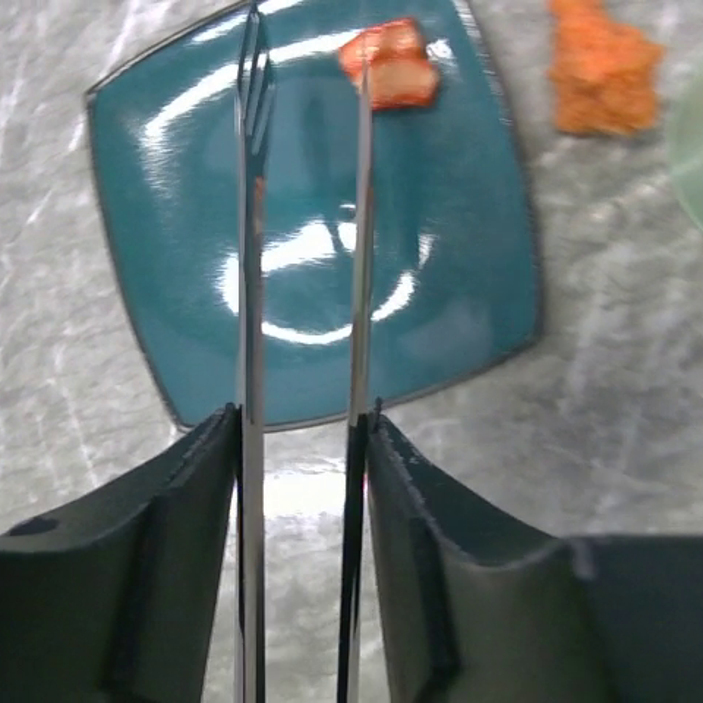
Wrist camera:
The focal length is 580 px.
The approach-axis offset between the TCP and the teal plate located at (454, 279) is 9.6 centimetres.
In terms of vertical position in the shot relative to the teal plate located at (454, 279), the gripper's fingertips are further down.
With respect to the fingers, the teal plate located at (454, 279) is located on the right.
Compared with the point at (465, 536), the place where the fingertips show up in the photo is higher.
